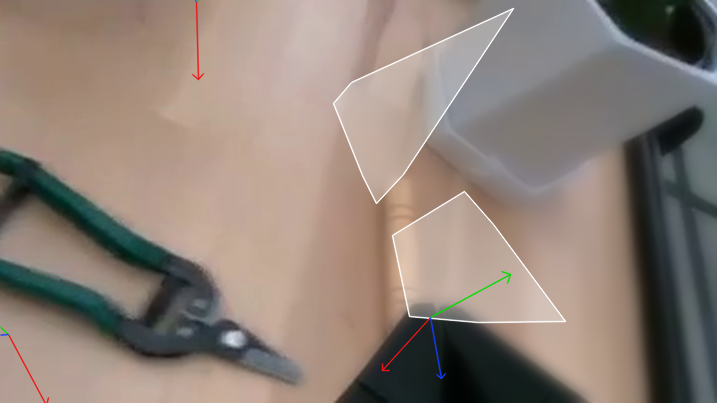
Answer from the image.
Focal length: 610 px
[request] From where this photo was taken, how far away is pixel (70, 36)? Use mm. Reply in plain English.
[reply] Approximately 320mm.
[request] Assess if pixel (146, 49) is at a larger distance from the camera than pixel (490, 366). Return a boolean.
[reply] true
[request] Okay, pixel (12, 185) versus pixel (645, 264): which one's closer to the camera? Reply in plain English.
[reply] Pixel (12, 185) is closer to the camera.
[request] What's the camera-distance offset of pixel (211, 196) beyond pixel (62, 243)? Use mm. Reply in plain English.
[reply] About 44mm further away.
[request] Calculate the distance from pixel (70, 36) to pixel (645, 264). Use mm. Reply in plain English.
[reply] Close to 394mm.
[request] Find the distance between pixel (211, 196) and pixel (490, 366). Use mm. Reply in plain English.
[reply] They're about 251mm apart.
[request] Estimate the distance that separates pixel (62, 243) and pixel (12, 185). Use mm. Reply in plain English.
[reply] Looks like 33mm.
